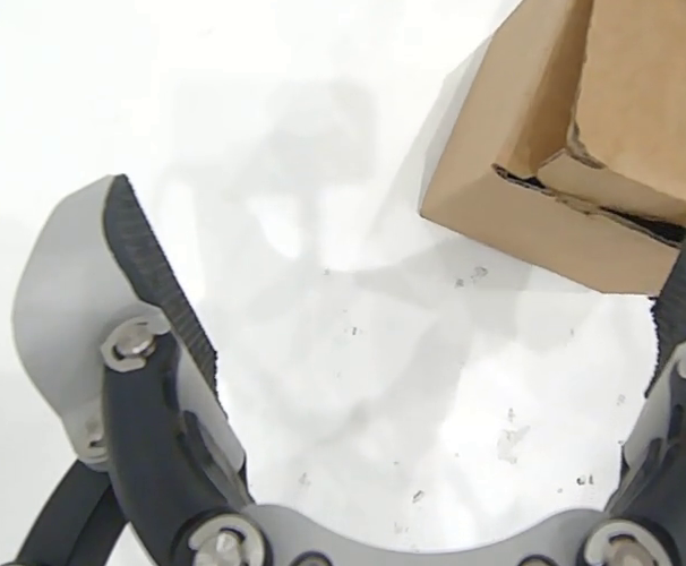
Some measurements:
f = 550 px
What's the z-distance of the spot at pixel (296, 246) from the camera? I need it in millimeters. 195 millimeters
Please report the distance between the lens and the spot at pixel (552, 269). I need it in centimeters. 19.2 centimeters
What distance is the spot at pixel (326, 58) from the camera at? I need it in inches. 7.5 inches
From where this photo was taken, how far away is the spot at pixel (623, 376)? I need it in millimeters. 208 millimeters
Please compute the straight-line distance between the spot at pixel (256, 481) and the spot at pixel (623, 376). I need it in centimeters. 14.2 centimeters
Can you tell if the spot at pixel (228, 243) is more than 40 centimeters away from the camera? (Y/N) N
